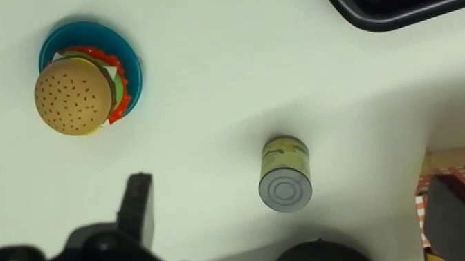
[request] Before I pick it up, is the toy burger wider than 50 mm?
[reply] yes
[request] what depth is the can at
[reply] The camera is separated from the can by 417 mm.
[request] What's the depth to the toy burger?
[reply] The toy burger appears at a camera distance of 412 mm.
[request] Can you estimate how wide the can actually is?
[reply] The width across the can works out to 39 mm.
